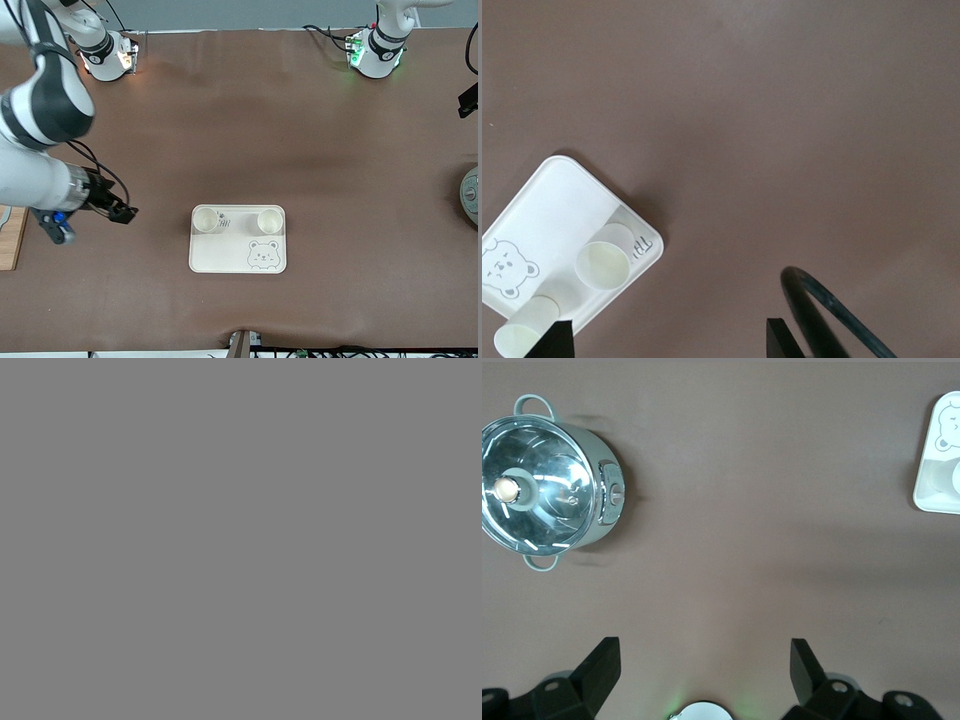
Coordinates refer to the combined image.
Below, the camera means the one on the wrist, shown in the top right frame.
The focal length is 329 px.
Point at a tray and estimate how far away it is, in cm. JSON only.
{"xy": [555, 213], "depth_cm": 49.6}
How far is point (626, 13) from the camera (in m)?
0.397
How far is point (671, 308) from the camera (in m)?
0.560
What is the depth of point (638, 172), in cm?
47.3
